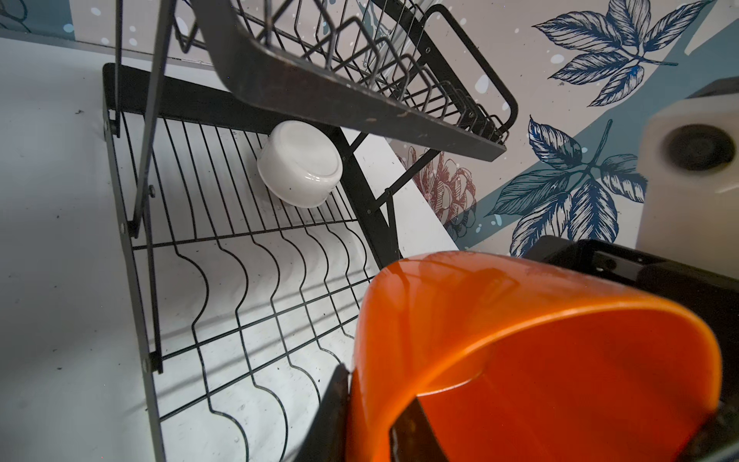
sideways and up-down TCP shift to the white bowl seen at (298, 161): Left 8.0 centimetres, up 1.1 centimetres
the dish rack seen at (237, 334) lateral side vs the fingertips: Left
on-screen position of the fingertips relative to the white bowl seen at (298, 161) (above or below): Below
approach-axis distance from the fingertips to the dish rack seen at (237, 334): 12.1 centimetres
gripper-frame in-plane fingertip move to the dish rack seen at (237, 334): Left 12.5 centimetres, down 11.4 centimetres
